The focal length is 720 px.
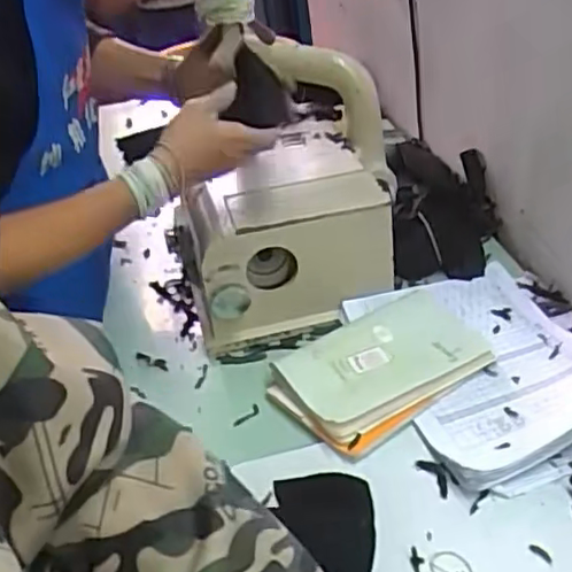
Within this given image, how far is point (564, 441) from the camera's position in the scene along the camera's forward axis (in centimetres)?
63.8

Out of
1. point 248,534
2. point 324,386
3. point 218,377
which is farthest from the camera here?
point 218,377

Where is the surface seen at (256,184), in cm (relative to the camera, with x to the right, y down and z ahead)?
(-3.5, -12.4, 89.1)

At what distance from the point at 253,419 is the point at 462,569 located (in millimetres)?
276

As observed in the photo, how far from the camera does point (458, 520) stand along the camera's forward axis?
60.7cm

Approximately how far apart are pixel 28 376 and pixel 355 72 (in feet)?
2.433

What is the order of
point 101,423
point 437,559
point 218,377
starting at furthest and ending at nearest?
point 218,377 → point 437,559 → point 101,423

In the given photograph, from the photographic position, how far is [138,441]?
0.378 metres

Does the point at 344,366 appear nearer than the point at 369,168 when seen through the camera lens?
Yes

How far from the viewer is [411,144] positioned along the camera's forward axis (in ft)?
4.137

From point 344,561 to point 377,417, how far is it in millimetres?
154

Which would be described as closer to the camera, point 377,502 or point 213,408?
point 377,502

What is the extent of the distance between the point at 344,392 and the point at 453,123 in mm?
659

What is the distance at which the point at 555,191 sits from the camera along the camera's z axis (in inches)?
33.74

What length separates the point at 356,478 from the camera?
25.55 inches

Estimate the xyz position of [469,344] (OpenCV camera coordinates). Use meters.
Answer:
(0.199, 0.063, 0.765)

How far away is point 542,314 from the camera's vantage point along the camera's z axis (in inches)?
32.51

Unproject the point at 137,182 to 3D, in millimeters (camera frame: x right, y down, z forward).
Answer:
(-142, -99, 706)

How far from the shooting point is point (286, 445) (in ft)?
2.341

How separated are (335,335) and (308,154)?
29.6 cm

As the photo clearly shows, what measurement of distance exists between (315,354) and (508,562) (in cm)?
30.8

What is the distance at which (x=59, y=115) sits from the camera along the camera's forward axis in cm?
82.9

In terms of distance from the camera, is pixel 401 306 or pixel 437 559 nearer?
pixel 437 559
